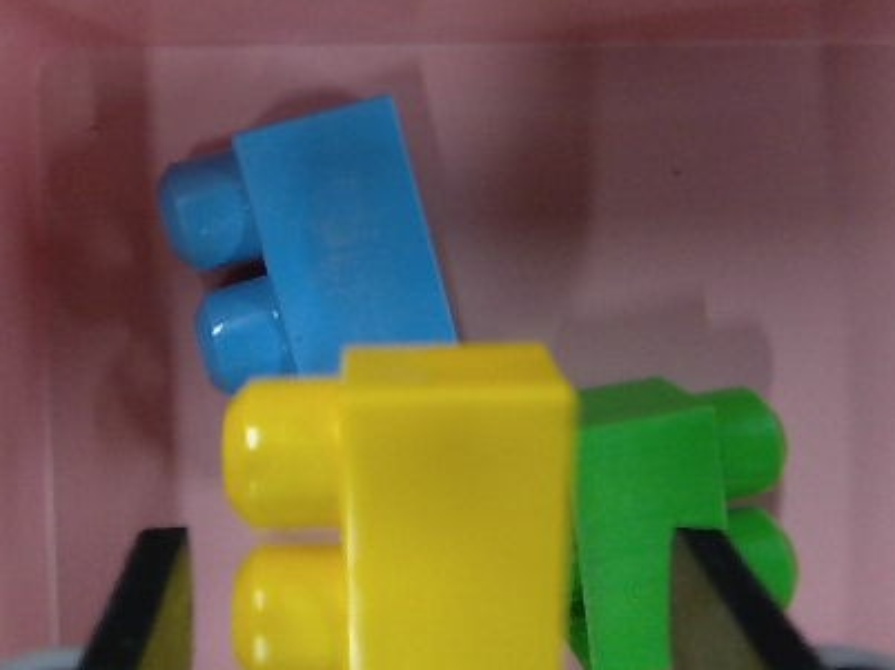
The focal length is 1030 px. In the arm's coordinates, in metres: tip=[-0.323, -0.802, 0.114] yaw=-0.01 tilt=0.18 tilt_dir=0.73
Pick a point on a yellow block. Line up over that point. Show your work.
Yellow block: at (433, 455)
Going straight down, the gripper lands at: (435, 551)
Gap right in the image ~ 0.000 m
Gap up in the image ~ 0.015 m
Image right, in the arm's axes = (cos(yaw), sin(yaw)) = (cos(-0.01), sin(-0.01)) = (1.000, -0.010)
Image up, in the arm's axes = (-sin(yaw), cos(yaw)) = (0.010, 1.000)
Move = gap right * image right + gap up * image up = 0.000 * (1.000, -0.010) + 0.015 * (0.010, 1.000) = (0.000, 0.015) m
Goal = tip + move = (-0.323, -0.802) + (0.000, 0.015) = (-0.323, -0.787) m
Length of the move = sqrt(0.000**2 + 0.015**2) = 0.015 m
Lined up before moving (within 0.02 m)? 0.015 < 0.02, so yes
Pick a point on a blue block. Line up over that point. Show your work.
Blue block: at (315, 199)
Going straight down, the gripper lands at: (435, 551)
Gap right in the image ~ -0.013 m
Gap up in the image ~ 0.057 m
Image right, in the arm's axes = (cos(yaw), sin(yaw)) = (cos(-0.01), sin(-0.01)) = (1.000, -0.010)
Image up, in the arm's axes = (-sin(yaw), cos(yaw)) = (0.010, 1.000)
Move = gap right * image right + gap up * image up = -0.013 * (1.000, -0.010) + 0.057 * (0.010, 1.000) = (-0.012, 0.057) m
Goal = tip + move = (-0.323, -0.802) + (-0.012, 0.057) = (-0.335, -0.745) m
Length of the move = sqrt((-0.012)**2 + 0.057**2) = 0.058 m
Lined up before moving (within 0.02 m)? 0.058 >= 0.02, so no
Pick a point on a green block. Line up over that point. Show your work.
Green block: at (664, 457)
Going straight down, the gripper lands at: (435, 551)
Gap right in the image ~ 0.069 m
Gap up in the image ~ -0.005 m (measured parallel to the ground, though from here the point appears above the landing spot)
Image right, in the arm's axes = (cos(yaw), sin(yaw)) = (cos(-0.01), sin(-0.01)) = (1.000, -0.010)
Image up, in the arm's axes = (-sin(yaw), cos(yaw)) = (0.010, 1.000)
Move = gap right * image right + gap up * image up = 0.069 * (1.000, -0.010) + (-0.005) * (0.010, 1.000) = (0.069, -0.006) m
Goal = tip + move = (-0.323, -0.802) + (0.069, -0.006) = (-0.254, -0.808) m
Length of the move = sqrt(0.069**2 + (-0.006)**2) = 0.069 m
Lined up before moving (within 0.02 m)? 0.069 >= 0.02, so no
